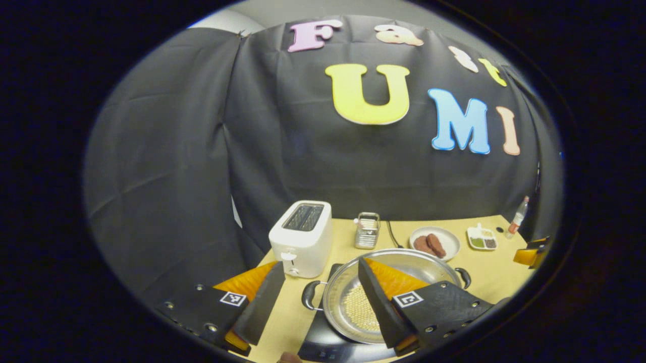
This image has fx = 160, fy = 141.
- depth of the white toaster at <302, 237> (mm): 356
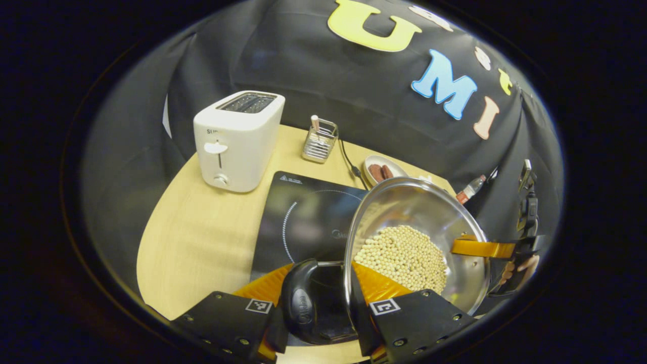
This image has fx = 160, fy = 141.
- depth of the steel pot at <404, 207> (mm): 244
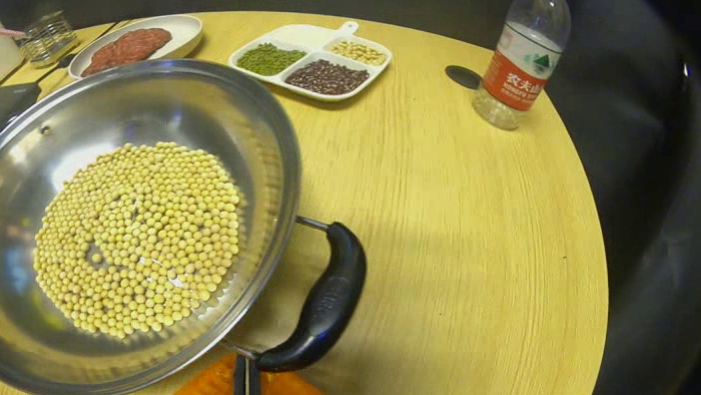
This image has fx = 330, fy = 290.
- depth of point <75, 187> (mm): 188
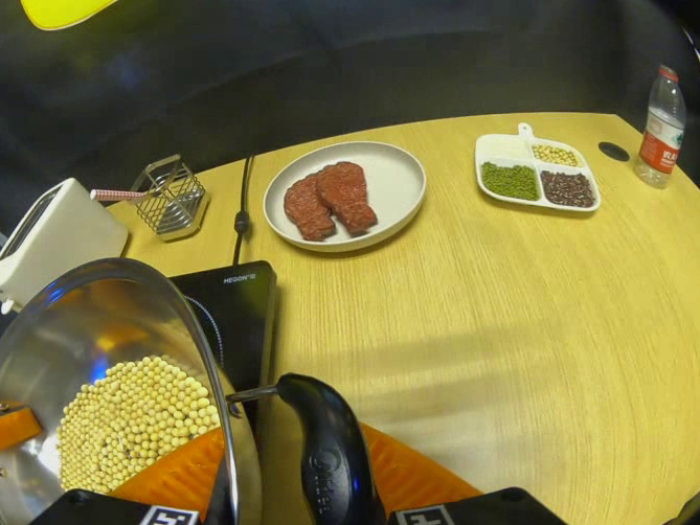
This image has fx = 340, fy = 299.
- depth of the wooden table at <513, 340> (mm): 260
